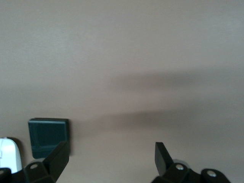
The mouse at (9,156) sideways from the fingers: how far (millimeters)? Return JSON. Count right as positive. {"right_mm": -213}
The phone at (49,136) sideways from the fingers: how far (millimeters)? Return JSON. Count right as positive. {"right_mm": -132}
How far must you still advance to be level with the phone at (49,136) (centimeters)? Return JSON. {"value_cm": 11.8}
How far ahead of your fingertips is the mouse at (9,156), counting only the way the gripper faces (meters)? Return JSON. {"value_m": 0.119}
